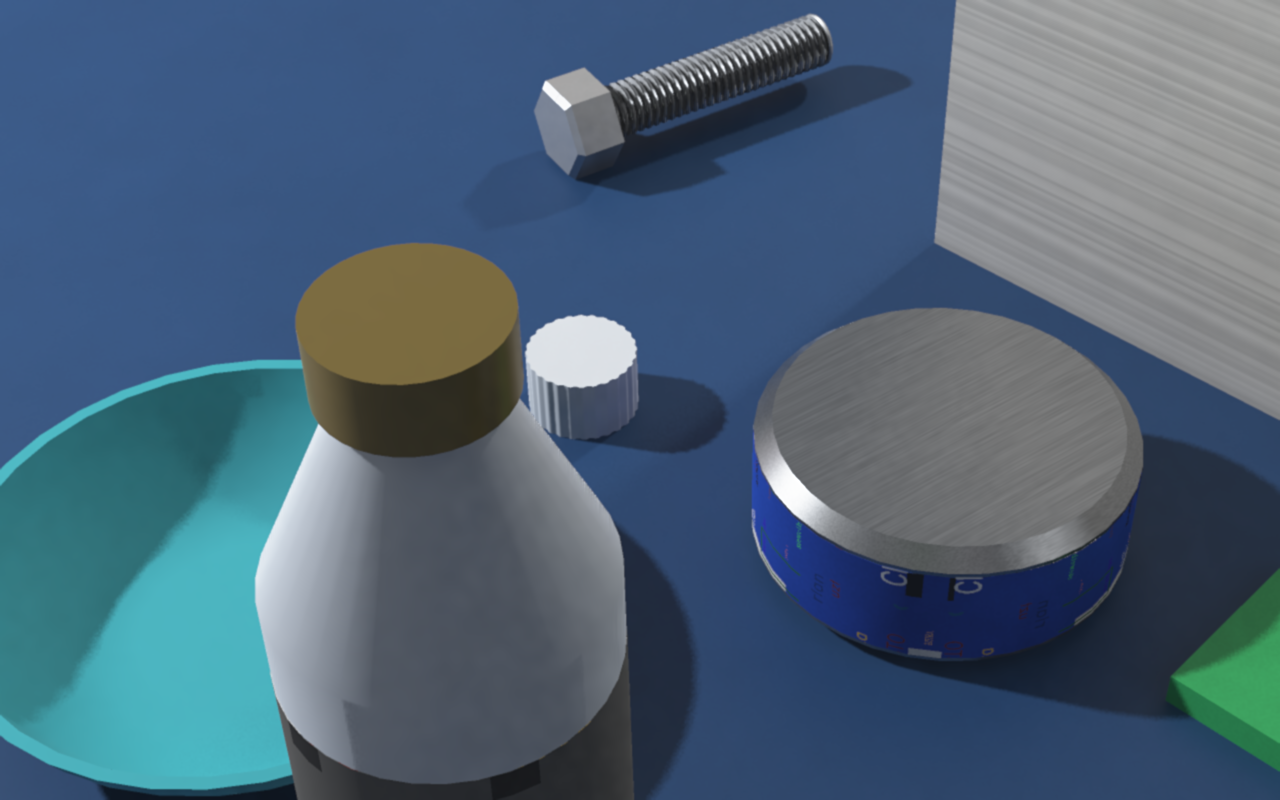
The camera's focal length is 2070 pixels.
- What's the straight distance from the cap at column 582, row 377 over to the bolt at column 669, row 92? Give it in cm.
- 12.4 centimeters
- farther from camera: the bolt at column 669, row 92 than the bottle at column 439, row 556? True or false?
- true
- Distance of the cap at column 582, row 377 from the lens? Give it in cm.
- 49.3 centimeters
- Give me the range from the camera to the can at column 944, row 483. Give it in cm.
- 43.8 centimeters
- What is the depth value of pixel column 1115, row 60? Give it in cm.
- 48.1 centimeters
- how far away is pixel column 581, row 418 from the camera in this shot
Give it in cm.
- 49.8 centimeters
